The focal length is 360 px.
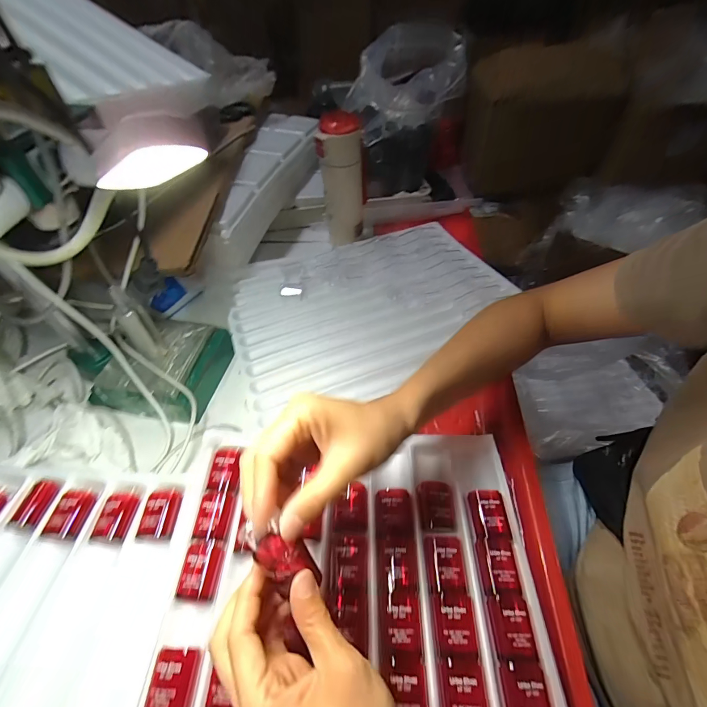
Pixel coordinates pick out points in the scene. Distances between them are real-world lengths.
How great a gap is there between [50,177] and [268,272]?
33.6 cm

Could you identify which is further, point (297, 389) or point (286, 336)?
point (286, 336)

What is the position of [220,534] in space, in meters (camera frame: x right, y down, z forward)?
(-0.119, 0.161, 0.318)

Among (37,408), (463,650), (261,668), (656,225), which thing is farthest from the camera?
(656,225)

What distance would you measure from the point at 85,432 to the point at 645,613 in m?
0.554

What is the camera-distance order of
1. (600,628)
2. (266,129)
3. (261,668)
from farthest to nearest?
(266,129), (600,628), (261,668)

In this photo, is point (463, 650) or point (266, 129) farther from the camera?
point (266, 129)

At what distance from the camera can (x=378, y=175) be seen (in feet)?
2.245

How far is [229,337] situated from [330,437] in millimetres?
316

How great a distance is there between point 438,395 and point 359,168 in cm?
45.0

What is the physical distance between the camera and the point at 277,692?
176 mm

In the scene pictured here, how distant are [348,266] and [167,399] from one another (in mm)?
320

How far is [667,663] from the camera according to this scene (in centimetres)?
25.4

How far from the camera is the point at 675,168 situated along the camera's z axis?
4.156 ft

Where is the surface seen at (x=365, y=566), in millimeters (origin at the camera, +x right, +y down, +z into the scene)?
(10, 176, 296)

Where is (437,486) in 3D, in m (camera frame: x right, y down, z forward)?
(0.078, 0.123, 0.330)

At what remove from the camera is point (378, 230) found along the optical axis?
72.2 centimetres

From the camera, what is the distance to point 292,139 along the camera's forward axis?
70.4 cm

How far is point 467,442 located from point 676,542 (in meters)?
0.167

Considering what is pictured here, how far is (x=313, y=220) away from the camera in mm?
707

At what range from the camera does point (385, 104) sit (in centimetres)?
60.2

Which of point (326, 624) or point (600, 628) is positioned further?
point (600, 628)

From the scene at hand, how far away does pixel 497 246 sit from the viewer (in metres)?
1.211
